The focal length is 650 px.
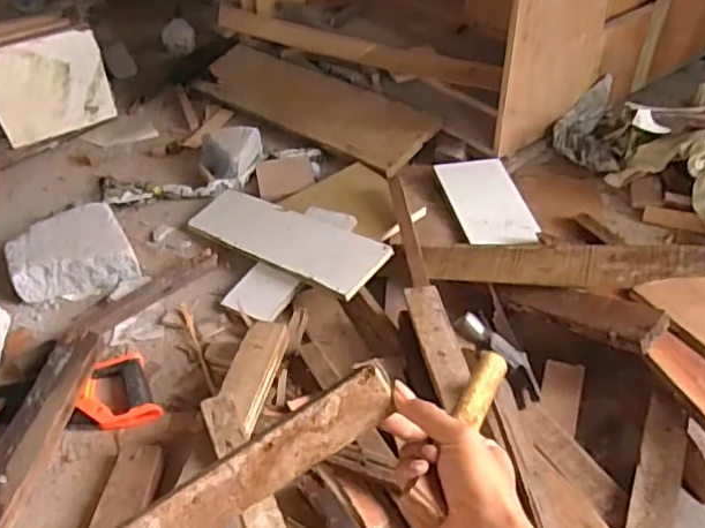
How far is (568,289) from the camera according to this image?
96.1cm

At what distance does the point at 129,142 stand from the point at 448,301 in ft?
2.853

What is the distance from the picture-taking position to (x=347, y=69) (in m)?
1.579

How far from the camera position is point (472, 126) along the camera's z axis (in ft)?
4.686

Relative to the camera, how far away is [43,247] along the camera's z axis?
3.623 ft

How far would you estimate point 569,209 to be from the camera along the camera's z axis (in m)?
1.237

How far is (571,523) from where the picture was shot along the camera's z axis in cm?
75.4

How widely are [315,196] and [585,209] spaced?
0.504 metres

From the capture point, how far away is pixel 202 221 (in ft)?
4.063

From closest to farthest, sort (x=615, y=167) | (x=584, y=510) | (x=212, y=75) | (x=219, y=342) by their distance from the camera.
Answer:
(x=584, y=510)
(x=219, y=342)
(x=615, y=167)
(x=212, y=75)

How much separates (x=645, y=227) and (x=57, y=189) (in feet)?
3.881

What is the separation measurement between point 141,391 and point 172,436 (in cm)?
10.3

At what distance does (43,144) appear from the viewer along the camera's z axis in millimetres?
1451

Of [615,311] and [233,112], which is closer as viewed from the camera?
[615,311]

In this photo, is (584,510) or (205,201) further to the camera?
(205,201)

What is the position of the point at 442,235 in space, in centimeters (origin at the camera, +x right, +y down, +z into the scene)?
(15.8, -5.0, 116.2)

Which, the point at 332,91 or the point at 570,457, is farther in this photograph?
the point at 332,91

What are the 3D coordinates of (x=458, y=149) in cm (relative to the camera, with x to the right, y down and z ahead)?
(21.5, -23.4, 133.8)

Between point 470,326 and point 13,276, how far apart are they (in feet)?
2.697

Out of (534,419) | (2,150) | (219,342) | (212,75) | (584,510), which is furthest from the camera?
(212,75)

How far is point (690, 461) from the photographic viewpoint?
0.829 meters

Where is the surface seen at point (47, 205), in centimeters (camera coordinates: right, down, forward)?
(-64.6, -12.4, 133.9)

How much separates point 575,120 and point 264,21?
917 mm
